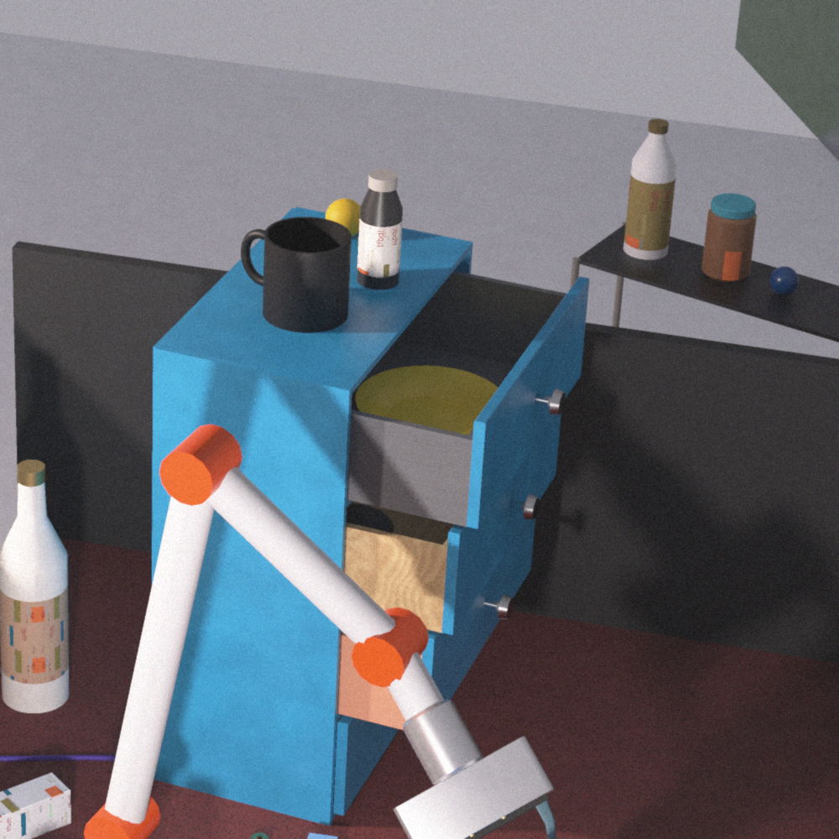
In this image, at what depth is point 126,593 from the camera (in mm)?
3266

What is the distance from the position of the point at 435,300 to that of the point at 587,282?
180 mm

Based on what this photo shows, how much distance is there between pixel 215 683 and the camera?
285.2cm

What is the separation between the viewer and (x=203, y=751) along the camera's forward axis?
2900mm

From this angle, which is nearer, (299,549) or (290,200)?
(299,549)

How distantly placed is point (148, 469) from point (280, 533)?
2.830 feet

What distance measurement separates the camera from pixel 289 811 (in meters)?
2.897

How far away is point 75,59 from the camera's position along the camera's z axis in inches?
284.53

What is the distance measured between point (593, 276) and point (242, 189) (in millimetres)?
927

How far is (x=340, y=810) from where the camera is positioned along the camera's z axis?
9.470 ft

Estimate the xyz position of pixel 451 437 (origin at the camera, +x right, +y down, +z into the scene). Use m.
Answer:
(0.032, 0.018, 2.629)

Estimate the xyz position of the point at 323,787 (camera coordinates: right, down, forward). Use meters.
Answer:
(-0.103, 0.393, 2.865)

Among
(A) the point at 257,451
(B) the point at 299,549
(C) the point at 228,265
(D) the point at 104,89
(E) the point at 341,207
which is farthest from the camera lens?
(D) the point at 104,89

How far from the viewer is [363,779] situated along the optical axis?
2.934 m

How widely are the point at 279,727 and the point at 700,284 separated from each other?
1.394 meters

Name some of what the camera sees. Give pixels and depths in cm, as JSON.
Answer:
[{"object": "plate", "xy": [427, 396], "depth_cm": 289.0}, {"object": "ball", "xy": [345, 214], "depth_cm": 291.1}]

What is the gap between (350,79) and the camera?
23.654 ft
